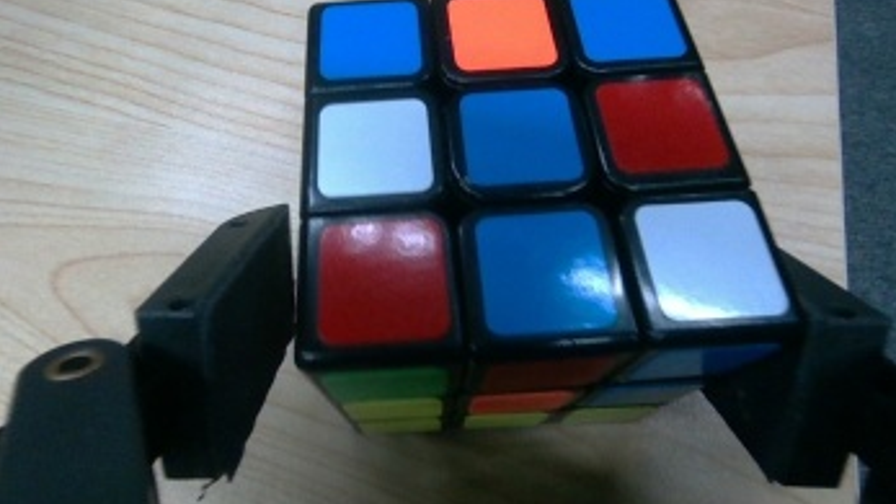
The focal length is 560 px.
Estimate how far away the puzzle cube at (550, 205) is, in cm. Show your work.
Real span ≈ 5.3 cm
Edges: (303, 220), (751, 194)
Span in the image = √((751 - 303)² + (220 - 194)²) = 449 px
Distance = focal length · real span / span in the image = 560 · 5.3 / 449 = 6.6 cm
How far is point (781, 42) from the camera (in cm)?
15.3
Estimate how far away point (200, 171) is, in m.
0.139
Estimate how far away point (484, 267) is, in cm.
6.2
